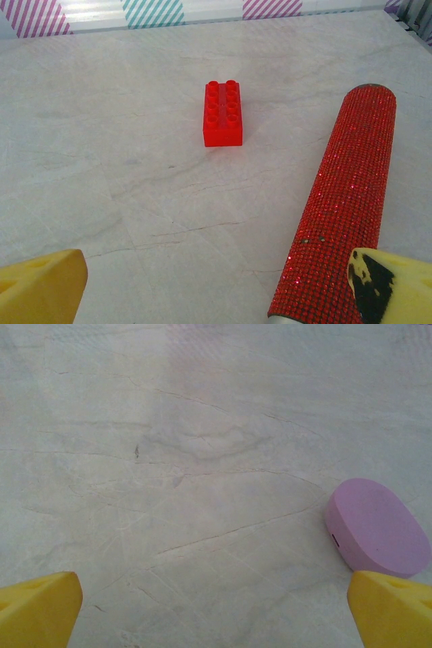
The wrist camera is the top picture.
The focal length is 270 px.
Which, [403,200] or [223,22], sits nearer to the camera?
[403,200]

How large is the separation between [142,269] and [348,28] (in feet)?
1.238

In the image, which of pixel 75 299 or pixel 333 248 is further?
pixel 333 248

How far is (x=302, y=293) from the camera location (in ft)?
0.381

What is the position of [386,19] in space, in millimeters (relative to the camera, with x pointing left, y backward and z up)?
(-233, -353, 192)

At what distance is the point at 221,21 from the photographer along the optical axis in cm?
40.6

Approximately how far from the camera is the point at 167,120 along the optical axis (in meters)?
0.251

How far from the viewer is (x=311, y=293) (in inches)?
4.49

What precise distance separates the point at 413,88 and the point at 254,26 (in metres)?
0.210

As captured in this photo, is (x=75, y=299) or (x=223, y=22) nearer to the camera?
(x=75, y=299)

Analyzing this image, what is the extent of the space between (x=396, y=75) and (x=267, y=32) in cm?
16.4

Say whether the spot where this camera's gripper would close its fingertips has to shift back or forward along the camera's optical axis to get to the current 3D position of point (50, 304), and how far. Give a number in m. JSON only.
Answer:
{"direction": "back", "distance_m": 0.018}

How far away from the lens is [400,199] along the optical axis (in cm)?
18.3

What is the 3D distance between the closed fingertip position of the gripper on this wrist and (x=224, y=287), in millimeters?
72

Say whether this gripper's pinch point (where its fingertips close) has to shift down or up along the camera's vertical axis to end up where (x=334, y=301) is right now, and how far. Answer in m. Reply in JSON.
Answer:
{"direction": "down", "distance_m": 0.024}

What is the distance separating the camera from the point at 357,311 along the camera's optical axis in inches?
4.36

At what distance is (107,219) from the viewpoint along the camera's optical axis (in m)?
0.187

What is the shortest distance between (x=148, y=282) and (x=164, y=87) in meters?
0.199

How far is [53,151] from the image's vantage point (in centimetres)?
23.4

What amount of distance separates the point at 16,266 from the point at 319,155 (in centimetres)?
20.1

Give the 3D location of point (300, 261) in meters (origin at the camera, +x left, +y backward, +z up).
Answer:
(-0.043, -0.130, -0.049)

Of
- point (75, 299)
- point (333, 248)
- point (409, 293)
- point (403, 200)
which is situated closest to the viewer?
point (409, 293)

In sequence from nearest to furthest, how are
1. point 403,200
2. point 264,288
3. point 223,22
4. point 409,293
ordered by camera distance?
point 409,293
point 264,288
point 403,200
point 223,22

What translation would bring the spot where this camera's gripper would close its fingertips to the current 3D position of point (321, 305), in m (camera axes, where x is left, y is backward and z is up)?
(-0.044, -0.017, -0.024)

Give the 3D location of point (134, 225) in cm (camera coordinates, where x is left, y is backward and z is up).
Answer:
(5.4, -18.4, -4.3)

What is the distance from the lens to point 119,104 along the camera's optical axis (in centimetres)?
27.1

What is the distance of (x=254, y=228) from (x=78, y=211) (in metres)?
0.128
